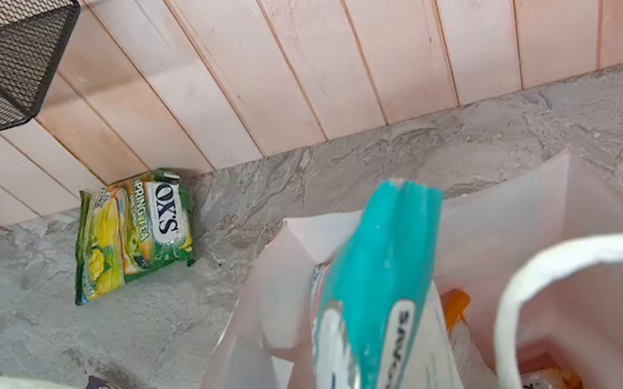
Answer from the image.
[request] Could you tell me how far apart the surface at (x=187, y=277) and the surface at (x=442, y=119) really are?
[A] 5 inches
[B] 12 inches
[C] 8 inches
[reply] B
[request] i need the depth for the surface at (x=202, y=76)
[A] 44 inches
[B] 10 inches
[C] 5 inches
[D] 21 inches
[reply] D
[request] Under 30 inches from the camera, the surface at (x=567, y=105)?
[A] No
[B] Yes
[reply] B
[request] From the camera, how far is the surface at (x=327, y=19)?
[A] 18 inches
[B] 152 inches
[C] 75 inches
[D] 37 inches
[reply] A
[request] Give me the range from the camera to the surface at (x=152, y=194).
[A] 87 inches
[B] 36 inches
[C] 56 inches
[D] 23 inches
[reply] D
[request] Not the pixel distance, the real one: how far is the surface at (x=309, y=147) from the surface at (x=327, y=19)?
[A] 6 inches
[B] 9 inches
[C] 13 inches
[reply] A
[request] I need to know if the surface at (x=187, y=277) is closer than 40 inches to the camera.
[A] Yes
[B] No
[reply] A
[request] Tell me the distance from the viewpoint to the surface at (x=309, y=147).
[A] 13 inches
[B] 42 inches
[C] 23 inches
[reply] C
